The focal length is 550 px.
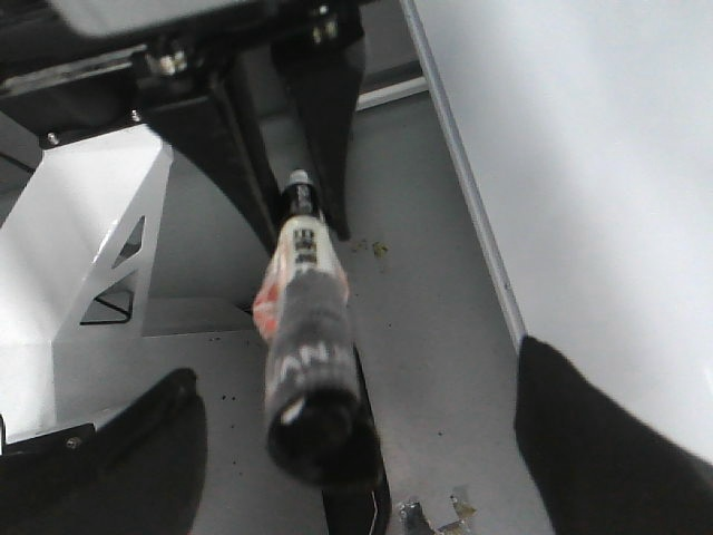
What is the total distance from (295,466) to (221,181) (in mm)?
97

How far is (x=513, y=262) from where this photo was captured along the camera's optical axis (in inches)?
17.13

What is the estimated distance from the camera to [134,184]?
0.438m

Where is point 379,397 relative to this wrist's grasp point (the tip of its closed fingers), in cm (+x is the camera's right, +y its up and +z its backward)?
(4.8, -24.6, -95.2)

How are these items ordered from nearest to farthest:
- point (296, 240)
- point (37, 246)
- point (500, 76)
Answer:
point (296, 240), point (500, 76), point (37, 246)

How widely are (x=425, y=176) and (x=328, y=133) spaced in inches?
40.90

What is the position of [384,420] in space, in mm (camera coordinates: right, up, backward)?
(61, -318, -1053)

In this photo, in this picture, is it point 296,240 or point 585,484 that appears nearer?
point 585,484

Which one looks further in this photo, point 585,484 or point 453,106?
point 453,106

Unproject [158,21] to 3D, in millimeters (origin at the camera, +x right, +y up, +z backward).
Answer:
(-40, 48, -113)

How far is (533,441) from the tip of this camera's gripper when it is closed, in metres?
0.034

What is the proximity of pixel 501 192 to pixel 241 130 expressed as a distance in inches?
12.57

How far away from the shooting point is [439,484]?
1.005 metres

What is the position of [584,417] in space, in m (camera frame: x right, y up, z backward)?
(0.036, -0.025, -0.086)

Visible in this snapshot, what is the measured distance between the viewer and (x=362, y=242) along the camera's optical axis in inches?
46.15

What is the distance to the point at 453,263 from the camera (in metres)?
1.120

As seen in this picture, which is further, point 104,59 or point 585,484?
point 104,59

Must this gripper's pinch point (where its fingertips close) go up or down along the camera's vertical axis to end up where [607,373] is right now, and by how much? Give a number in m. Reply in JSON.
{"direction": "down", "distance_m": 0.046}

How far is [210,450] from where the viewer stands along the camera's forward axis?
24.96 inches

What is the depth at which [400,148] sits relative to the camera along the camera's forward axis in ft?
3.971

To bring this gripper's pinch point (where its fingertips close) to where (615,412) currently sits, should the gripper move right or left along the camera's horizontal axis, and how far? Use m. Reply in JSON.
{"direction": "right", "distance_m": 0.039}

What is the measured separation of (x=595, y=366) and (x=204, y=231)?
1.037 metres

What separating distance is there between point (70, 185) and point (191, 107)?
35.2cm

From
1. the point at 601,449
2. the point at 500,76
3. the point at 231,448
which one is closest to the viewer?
the point at 601,449

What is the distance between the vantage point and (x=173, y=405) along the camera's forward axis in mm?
96

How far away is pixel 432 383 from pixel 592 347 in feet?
2.341

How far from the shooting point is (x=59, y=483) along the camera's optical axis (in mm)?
72
